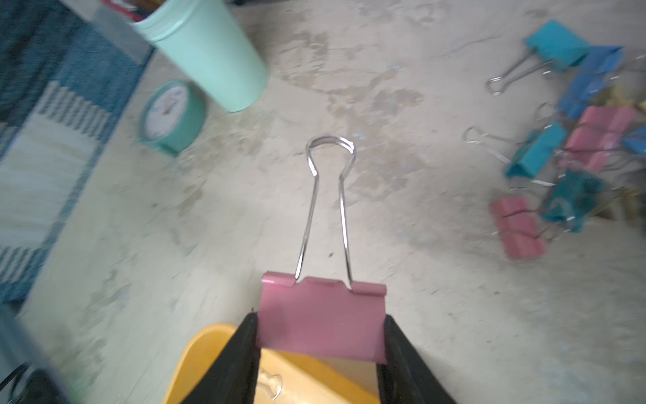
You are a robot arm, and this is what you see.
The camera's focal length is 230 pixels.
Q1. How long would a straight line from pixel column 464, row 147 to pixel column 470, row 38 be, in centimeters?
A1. 14 centimeters

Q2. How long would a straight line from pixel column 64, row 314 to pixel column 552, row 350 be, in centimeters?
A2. 68 centimeters

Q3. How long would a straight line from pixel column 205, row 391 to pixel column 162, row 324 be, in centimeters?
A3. 36 centimeters

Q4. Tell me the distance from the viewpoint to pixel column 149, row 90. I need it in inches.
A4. 20 inches

